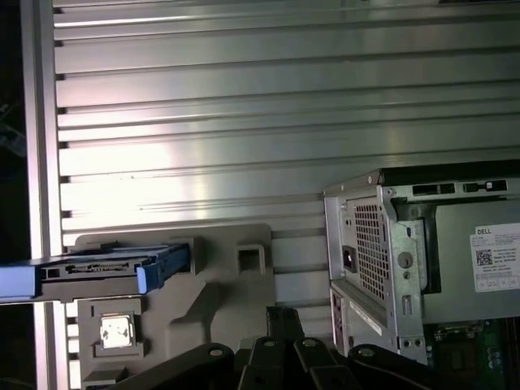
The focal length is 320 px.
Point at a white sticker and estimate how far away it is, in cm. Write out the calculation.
Pixel: (496, 244)
Endpoints: (494, 225), (499, 290)
Span in pixels = sqrt((499 - 494)^2 + (290 - 225)^2) = 65 px
Real span: about 4.2 cm
Depth = focal length * real span / span in pixels = 320 * 4.2 / 65 = 20.7 cm
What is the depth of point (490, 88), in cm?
37.7
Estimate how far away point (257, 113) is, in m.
0.371
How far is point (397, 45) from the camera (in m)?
0.377
